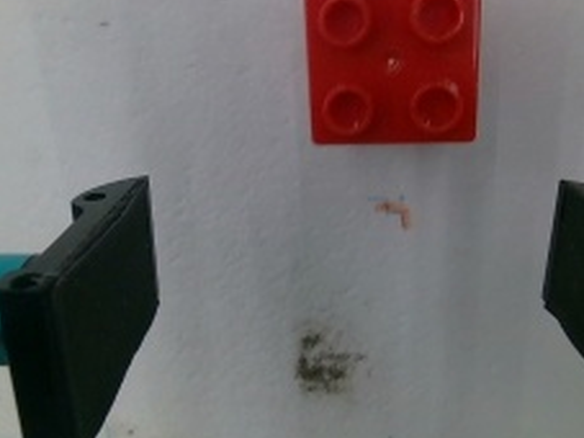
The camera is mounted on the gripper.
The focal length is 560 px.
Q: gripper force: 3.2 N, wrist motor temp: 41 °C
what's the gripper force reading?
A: 3.2 N
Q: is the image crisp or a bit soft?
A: It's a bit soft, with fine detail slightly blurred.
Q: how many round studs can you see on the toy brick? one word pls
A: Four
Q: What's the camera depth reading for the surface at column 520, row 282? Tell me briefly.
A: I'd estimate 15.4 cm.
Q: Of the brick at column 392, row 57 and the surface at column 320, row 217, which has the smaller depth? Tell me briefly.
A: The brick at column 392, row 57 is nearer.
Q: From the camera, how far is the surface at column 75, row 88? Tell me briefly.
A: Estimated at 15.6 cm.
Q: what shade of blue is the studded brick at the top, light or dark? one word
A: Red
